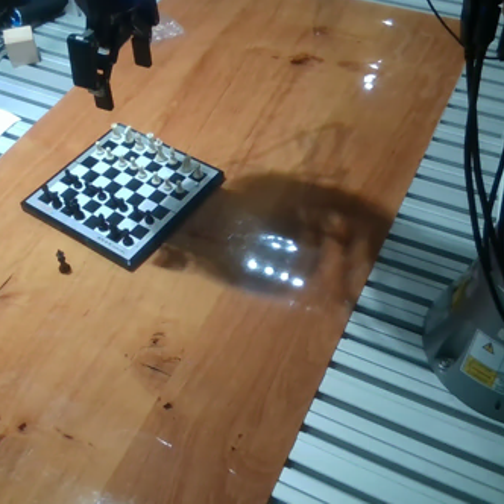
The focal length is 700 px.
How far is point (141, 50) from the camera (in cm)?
84.9
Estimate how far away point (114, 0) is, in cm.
71.7
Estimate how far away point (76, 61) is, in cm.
74.2
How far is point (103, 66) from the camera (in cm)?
76.7
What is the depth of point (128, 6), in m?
0.730
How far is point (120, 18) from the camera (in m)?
0.766
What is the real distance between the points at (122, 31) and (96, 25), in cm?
3.3
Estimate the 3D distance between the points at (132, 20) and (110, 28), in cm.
3.4
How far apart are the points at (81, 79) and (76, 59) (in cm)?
2.6
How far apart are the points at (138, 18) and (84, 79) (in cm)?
9.8
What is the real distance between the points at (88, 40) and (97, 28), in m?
0.025
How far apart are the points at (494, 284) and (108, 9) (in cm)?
48.2
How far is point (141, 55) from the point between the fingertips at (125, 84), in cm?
4.5
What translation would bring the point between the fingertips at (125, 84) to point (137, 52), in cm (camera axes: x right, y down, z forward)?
1.3, -4.2, 1.4
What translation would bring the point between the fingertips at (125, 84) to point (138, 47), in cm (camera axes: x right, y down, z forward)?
1.6, -4.6, 0.8
